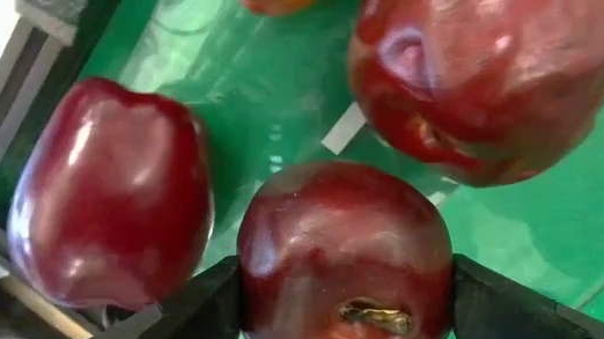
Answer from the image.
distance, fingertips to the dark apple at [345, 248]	1.1 inches
